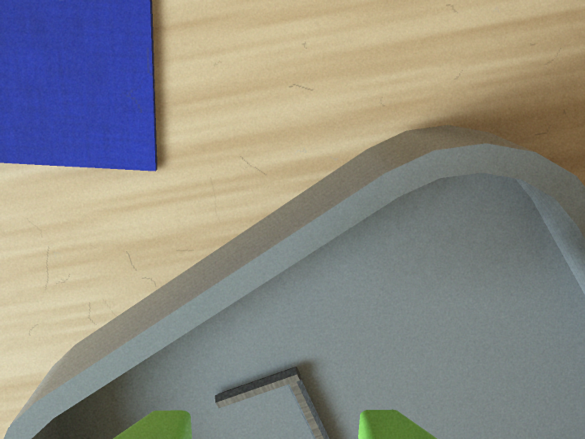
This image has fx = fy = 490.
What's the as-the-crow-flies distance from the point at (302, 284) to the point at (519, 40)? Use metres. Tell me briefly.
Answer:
From the point at (302, 284) to the point at (519, 40) it is 0.081 metres.
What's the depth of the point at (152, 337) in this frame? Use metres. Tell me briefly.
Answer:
Seen from the camera, the point at (152, 337) lies at a depth of 0.114 metres.
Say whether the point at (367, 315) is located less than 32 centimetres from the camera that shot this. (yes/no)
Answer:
yes
